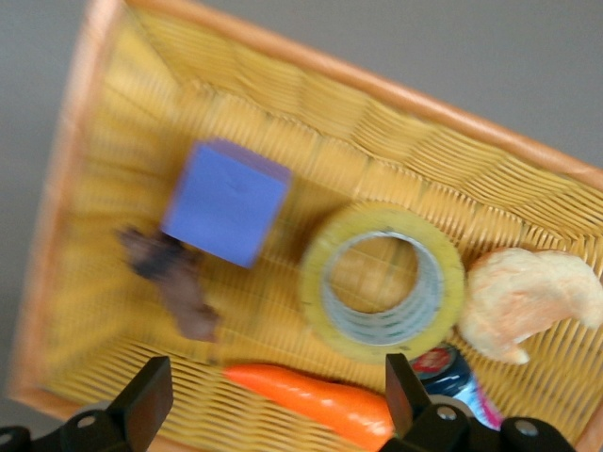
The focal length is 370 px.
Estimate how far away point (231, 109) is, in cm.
26.7
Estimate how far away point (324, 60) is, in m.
0.20
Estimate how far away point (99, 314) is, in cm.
27.5
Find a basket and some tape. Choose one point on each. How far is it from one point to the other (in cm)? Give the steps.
Basket: at (171, 74), depth ≈ 25.0 cm
Tape: at (415, 325), depth ≈ 25.5 cm
Offset across the image ≈ 24.4 cm
Depth offset = 25.5 - 25.0 = 0.5 cm
Total distance = sqrt(offset across the image^2 + depth offset^2) = sqrt(24.4^2 + 0.5^2) = 24.4 cm
